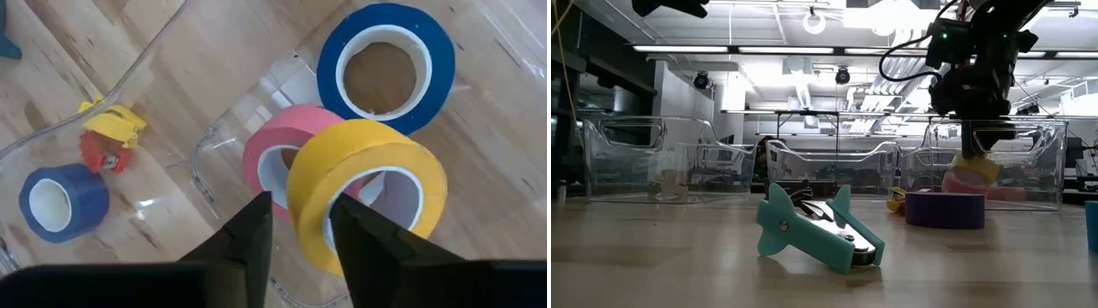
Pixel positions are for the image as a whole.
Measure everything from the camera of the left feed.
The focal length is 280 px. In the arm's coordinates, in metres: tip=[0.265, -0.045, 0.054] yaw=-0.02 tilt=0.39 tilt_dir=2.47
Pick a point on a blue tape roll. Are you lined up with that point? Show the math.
Blue tape roll: at (385, 74)
Spot straight below the gripper: (306, 202)
Offset right in the image ≈ 0.030 m
Offset up in the image ≈ 0.057 m
Image right, in the arm's axes = (cos(yaw), sin(yaw)) = (cos(-0.02), sin(-0.02)) = (1.000, -0.020)
Image up, in the arm's axes = (-sin(yaw), cos(yaw)) = (0.020, 1.000)
Move = offset right × image right + offset up × image up = 0.030 × (1.000, -0.020) + 0.057 × (0.020, 1.000) = (0.031, 0.056) m
Target = tip + move = (0.265, -0.045) + (0.031, 0.056) = (0.296, 0.011) m
Distance to move = √(0.031² + 0.056²) = 0.064 m
Lined up (within 0.02 m)? 0.064 ≥ 0.02, so no
